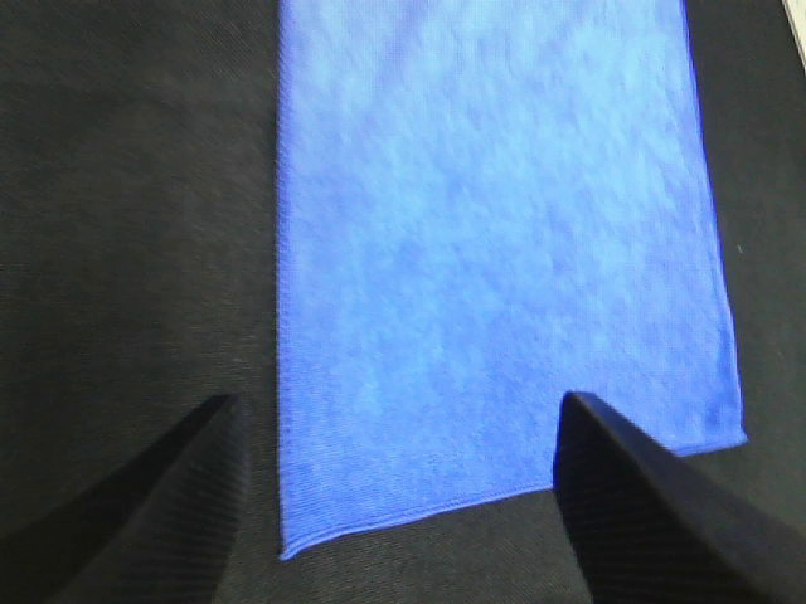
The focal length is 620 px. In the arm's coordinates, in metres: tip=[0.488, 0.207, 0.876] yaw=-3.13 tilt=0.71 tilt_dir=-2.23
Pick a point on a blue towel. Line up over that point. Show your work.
Blue towel: pixel (499, 239)
Where the gripper would land: (216, 408)
Error right in the image: about 0.145 m
Error up in the image: about 0.088 m
Image right, in the arm's axes = (cos(yaw), sin(yaw)) = (cos(-3.13), sin(-3.13)) = (-1.000, -0.012)
Image up, in the arm's axes = (-sin(yaw), cos(yaw)) = (0.012, -1.000)
Move = error right * image right + error up * image up = 0.145 * (-1.000, -0.012) + 0.088 * (0.012, -1.000) = (-0.144, -0.090) m
Target = tip + move = (0.488, 0.207) + (-0.144, -0.090) = (0.344, 0.117) m
Distance to move = sqrt((-0.144)^2 + (-0.090)^2) = 0.170 m
Lined up before the move (within 0.02 m)? 0.170 >= 0.02, so no
